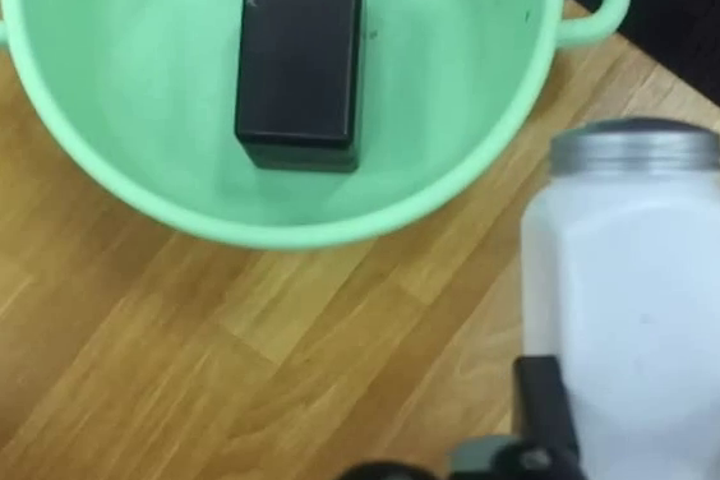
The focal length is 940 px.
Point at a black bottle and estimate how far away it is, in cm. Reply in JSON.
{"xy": [300, 13], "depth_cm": 27.8}
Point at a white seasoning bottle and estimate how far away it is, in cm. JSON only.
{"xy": [641, 236], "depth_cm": 15.5}
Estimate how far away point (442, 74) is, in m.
0.32
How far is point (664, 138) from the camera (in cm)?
15.9
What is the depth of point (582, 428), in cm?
15.8
